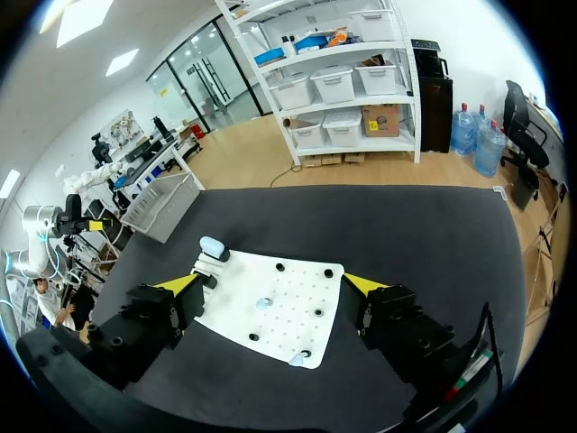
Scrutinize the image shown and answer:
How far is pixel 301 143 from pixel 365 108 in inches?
26.32

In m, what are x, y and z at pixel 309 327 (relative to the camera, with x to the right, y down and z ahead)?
(0.044, 0.158, 0.221)

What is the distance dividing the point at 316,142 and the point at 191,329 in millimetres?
1634

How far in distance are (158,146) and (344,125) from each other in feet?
6.41

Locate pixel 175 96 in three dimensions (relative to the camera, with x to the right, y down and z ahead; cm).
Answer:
(-251.0, -280.2, 358.8)

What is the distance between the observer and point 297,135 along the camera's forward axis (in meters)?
1.60

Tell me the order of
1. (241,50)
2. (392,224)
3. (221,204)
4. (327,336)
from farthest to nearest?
1. (241,50)
2. (221,204)
3. (392,224)
4. (327,336)

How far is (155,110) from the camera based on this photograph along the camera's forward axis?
12.376 ft

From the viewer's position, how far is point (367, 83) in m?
1.02

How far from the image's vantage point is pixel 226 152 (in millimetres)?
2798

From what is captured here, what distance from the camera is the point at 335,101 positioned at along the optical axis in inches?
46.34

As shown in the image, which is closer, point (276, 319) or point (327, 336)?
point (327, 336)

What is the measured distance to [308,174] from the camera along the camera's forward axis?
1.69 metres

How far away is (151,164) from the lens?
1.44 m

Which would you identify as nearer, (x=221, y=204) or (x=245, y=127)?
(x=221, y=204)

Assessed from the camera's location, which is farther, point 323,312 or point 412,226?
point 412,226

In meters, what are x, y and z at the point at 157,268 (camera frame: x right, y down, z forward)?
(-0.331, 0.159, 0.434)

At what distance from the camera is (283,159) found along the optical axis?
2.03 metres

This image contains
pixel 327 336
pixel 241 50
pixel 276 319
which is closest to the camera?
pixel 327 336

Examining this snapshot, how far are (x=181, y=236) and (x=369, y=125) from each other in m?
1.58

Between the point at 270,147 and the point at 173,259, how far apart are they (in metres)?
2.13

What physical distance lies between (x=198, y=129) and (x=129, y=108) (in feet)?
6.85

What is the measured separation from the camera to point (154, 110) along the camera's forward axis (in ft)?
12.31
